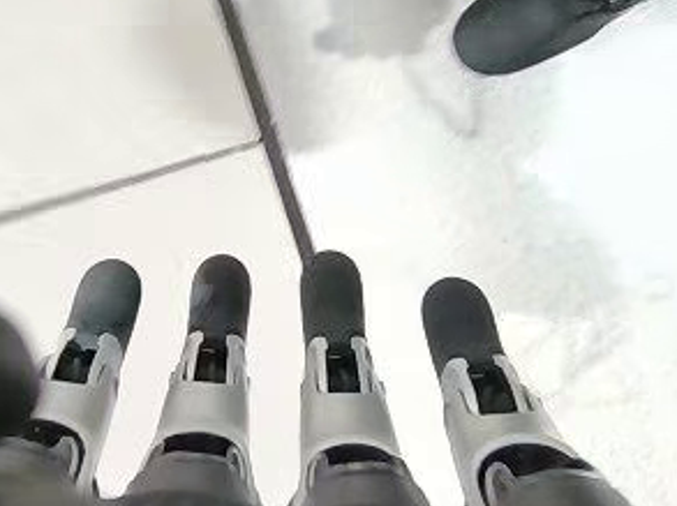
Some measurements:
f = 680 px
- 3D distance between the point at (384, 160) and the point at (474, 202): 8.1 centimeters
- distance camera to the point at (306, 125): 60.4 centimeters
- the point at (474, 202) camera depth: 59.0 centimeters
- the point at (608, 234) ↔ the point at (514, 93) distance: 13.2 centimeters
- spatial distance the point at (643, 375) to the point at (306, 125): 34.1 centimeters
